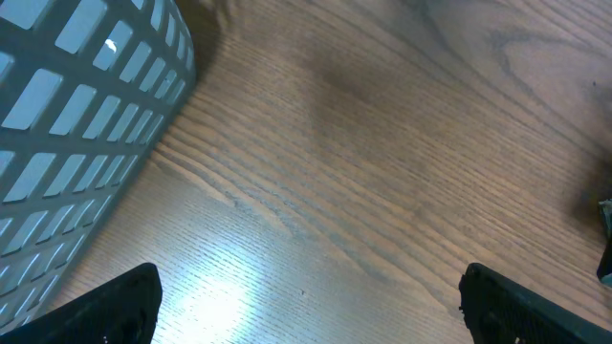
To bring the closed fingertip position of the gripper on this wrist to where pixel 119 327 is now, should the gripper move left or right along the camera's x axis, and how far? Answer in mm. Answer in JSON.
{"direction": "left", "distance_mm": 49}

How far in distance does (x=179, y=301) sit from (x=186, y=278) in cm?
2.2

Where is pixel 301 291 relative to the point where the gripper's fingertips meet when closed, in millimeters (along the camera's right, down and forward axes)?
(-5, 77, 193)

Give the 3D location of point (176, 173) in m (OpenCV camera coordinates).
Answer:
(-0.123, 0.001, 0.289)

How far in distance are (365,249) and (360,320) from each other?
0.217 ft

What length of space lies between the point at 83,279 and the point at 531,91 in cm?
45.9

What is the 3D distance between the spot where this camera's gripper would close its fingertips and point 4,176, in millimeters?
131

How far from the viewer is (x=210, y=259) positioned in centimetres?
28.8

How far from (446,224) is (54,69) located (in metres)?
0.30

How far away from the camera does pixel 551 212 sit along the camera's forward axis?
0.959 ft

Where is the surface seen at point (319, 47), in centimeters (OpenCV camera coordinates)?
(1.1, -11.9, 29.3)

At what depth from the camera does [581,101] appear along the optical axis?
295mm

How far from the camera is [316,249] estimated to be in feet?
0.95

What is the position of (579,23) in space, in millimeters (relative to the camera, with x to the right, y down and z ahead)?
(261, -144, 297)

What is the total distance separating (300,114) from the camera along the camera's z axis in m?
0.29

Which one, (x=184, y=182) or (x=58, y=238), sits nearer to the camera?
(x=58, y=238)

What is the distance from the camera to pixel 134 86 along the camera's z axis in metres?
0.18

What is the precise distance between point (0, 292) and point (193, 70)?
197 mm

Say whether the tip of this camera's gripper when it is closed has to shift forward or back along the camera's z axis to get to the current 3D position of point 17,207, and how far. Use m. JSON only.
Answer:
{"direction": "forward", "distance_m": 0.050}

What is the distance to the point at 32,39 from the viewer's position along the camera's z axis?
0.345ft

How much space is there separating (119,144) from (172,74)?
0.06m

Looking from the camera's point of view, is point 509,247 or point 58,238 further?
point 509,247

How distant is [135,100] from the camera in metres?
0.19

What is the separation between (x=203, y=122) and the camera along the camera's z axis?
29.0cm
